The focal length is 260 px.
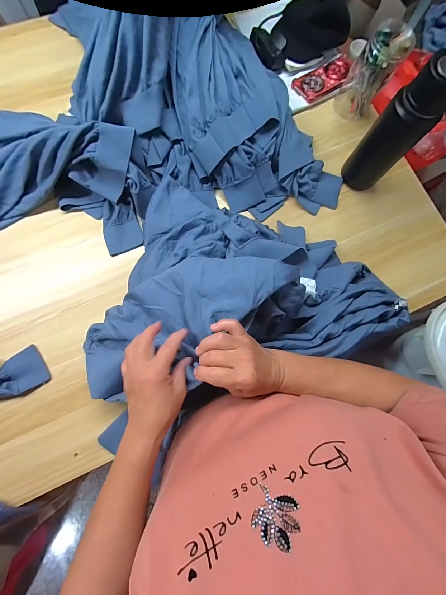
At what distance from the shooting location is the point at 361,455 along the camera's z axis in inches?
8.54

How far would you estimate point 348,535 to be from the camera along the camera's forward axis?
0.572 feet

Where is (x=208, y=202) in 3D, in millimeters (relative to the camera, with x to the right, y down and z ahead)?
(-32, -204, 561)

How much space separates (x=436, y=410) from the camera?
27.0cm

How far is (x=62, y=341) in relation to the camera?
0.51m

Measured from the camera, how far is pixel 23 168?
513mm

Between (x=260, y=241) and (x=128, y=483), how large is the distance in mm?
378

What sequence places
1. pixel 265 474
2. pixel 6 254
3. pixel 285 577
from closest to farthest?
pixel 285 577, pixel 265 474, pixel 6 254

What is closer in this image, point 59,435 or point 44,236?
point 59,435

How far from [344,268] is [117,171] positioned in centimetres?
47.1

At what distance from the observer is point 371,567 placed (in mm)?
159

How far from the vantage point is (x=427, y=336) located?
0.47m

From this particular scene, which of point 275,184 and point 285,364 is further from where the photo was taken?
point 275,184

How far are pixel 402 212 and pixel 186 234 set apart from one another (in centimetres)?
48.0

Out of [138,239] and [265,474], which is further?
[138,239]

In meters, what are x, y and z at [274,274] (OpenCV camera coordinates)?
(0.075, -0.033, 0.377)

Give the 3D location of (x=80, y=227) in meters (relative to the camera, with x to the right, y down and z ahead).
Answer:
(-0.301, -0.147, 0.547)

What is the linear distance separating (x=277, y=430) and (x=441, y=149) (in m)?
0.83

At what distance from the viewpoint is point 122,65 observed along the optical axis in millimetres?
464

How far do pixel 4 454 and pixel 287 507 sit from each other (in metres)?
0.54

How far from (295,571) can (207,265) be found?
1.129 ft

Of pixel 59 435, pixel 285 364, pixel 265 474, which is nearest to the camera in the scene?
pixel 265 474

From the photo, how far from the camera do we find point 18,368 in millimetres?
486
